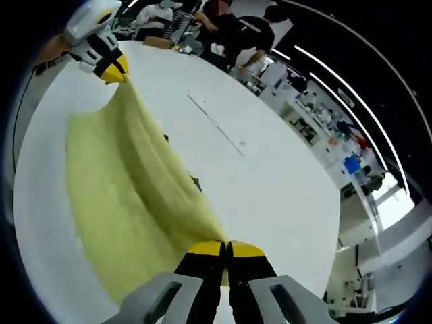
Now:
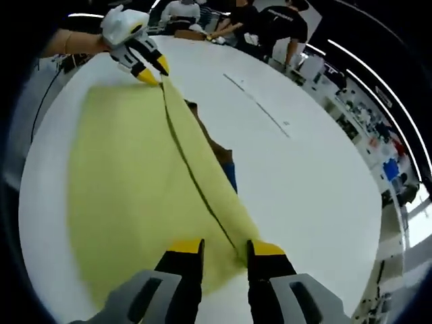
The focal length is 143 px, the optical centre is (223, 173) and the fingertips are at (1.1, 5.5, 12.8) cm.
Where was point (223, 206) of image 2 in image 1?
[197, 213]
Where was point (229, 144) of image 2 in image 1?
[196, 171]
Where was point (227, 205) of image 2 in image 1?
[202, 212]
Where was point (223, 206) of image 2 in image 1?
[198, 214]
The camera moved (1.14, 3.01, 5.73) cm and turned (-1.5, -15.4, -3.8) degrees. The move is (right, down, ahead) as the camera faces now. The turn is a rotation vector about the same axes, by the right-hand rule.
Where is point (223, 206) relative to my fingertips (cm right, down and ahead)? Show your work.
Same point in image 1: (197, 213)
Lens distortion: too large to triangulate
Depth ≈ 13.9 cm
Right of the camera = (x - centre x) × depth / focal length = (223 - 223) × 13.9 / 143 = 0.0 cm
Down from the camera = (y - centre y) × depth / focal length = (206 - 173) × 13.9 / 143 = 3.2 cm
Offset = (right, down, depth) - fingertips = (0.0, 3.2, 13.9) - (1.1, 5.5, 12.8) = (-1.1, -2.3, 1.1) cm
If I closed now, would that point be between the fingertips? no
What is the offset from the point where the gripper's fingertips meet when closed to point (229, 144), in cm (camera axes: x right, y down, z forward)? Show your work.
Same point in image 1: (196, 171)
Lens distortion: small
Corrected for the turn = (196, 171) rotated by (1.5, 15.4, 3.8) degrees = (235, 167)
Shift in y = 167 - 144 = 23 px
Pixels from centre = 167 - 173 = -6 px
Depth = (focal length × move down - pixels from centre × move ahead) / shift = (143 × 3.01 - (-6) × 5.73) / 23 = (430.43 - (-34.38)) / 23 = 464.81 / 23 = 20.2 cm
Right of the camera ≈ 1.0 cm
Down from the camera ≈ -4.1 cm
Offset = (right, down, depth) - fingertips = (1.0, -4.1, 20.2) - (1.1, 5.5, 12.8) = (-0.1, -9.6, 7.4) cm
If I closed now, would that point be between the fingertips? no
